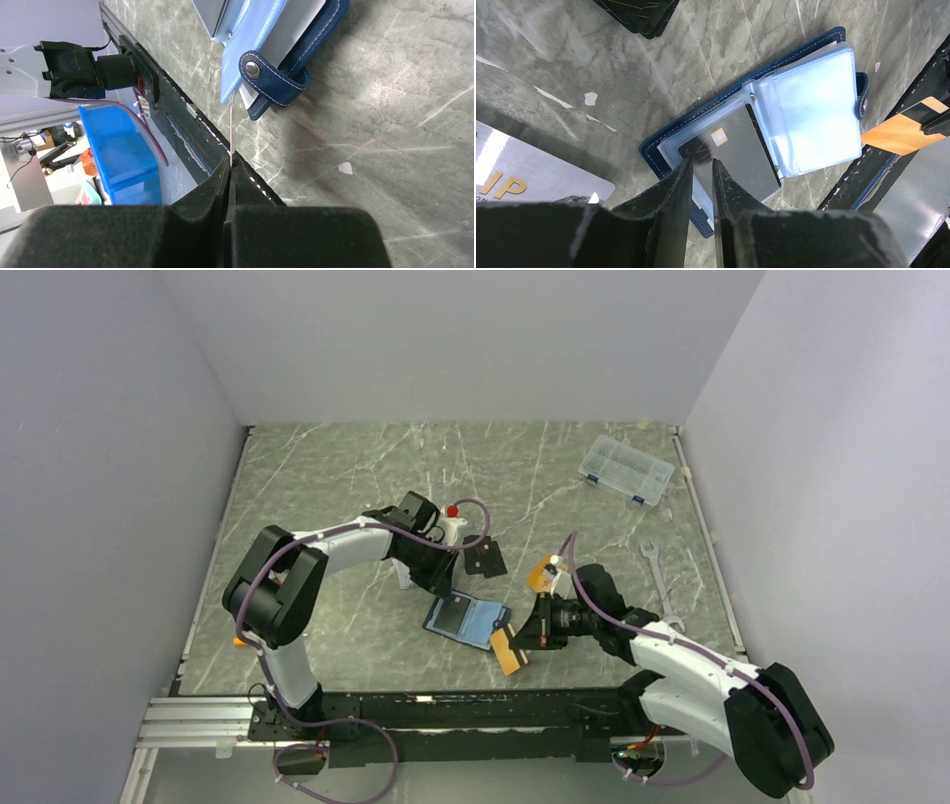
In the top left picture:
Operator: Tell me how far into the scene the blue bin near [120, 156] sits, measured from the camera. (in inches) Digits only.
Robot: 21.7
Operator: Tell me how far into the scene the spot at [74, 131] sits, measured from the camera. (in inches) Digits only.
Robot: 51.3
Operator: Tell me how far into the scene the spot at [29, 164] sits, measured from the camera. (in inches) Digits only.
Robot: 34.1
